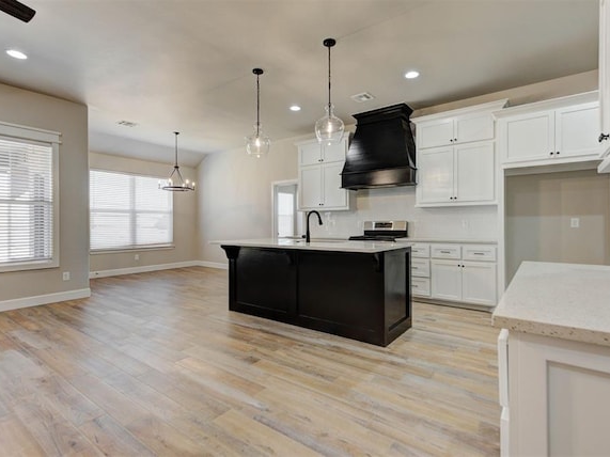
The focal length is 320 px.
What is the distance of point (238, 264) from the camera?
13.4 feet

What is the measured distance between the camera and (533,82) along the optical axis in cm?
403

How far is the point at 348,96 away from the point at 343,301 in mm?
2985

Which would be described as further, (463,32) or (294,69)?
(294,69)

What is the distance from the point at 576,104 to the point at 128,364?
17.1ft

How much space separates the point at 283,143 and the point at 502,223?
4.58 metres

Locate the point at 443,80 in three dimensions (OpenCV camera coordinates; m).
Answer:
(1.78, -1.89, 4.00)

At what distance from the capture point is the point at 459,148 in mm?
4311

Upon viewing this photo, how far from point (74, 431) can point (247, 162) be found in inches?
254

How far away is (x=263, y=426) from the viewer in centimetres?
183

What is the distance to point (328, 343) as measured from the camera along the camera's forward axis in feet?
9.90

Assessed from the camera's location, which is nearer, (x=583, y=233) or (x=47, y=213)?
(x=583, y=233)

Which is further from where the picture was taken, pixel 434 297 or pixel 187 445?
pixel 434 297

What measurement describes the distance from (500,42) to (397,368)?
3.31 meters

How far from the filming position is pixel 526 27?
2.91 metres

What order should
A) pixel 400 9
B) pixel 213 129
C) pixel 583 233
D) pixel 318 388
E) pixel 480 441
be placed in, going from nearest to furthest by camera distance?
pixel 480 441 → pixel 318 388 → pixel 400 9 → pixel 583 233 → pixel 213 129

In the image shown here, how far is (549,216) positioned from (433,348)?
8.63 feet

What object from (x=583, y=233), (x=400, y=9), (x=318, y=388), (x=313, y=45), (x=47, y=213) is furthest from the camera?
(x=47, y=213)

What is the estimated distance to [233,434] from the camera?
1.77m

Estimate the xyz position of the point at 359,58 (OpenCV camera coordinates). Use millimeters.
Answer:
(606, -1884, 3493)

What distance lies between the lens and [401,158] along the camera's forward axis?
4.59 meters

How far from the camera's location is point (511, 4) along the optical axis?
263 cm

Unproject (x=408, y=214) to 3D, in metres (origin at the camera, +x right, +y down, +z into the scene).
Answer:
(1.69, -0.23, 5.11)
